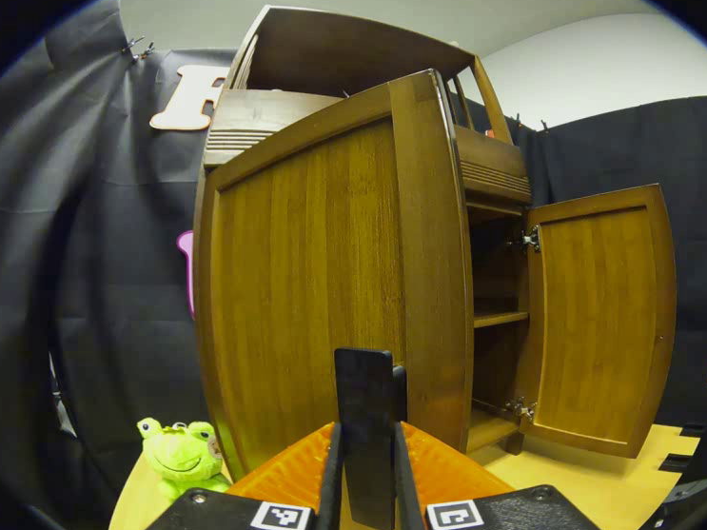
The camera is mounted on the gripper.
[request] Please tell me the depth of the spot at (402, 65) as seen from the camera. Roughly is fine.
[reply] Approximately 66 cm.
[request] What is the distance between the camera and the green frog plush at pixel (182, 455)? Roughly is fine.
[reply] Approximately 32 cm.
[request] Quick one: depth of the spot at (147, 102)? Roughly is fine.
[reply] Approximately 59 cm.
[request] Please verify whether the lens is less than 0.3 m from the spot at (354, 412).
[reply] Yes.
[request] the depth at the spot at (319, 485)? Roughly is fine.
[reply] Approximately 7 cm.
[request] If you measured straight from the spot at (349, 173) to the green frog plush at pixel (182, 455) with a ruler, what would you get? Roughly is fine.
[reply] Approximately 49 cm.
